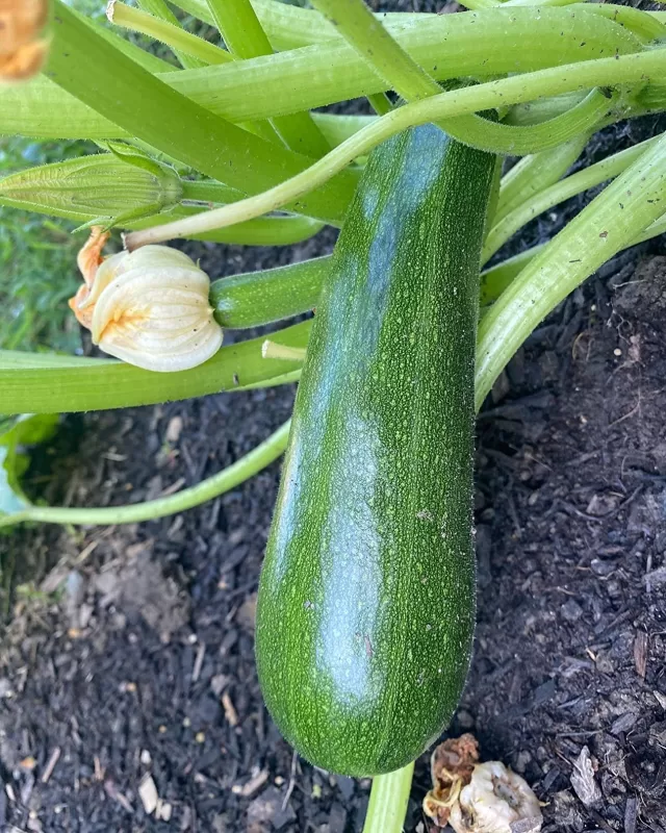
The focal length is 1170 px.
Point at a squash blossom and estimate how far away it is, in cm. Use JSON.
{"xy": [147, 306], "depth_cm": 50.7}
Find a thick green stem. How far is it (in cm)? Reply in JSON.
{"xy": [338, 73], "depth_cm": 44.7}
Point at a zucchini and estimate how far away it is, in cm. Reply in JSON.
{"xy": [381, 474], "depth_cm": 48.3}
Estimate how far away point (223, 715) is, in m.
0.632
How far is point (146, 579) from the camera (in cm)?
67.0
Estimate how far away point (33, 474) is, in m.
0.730
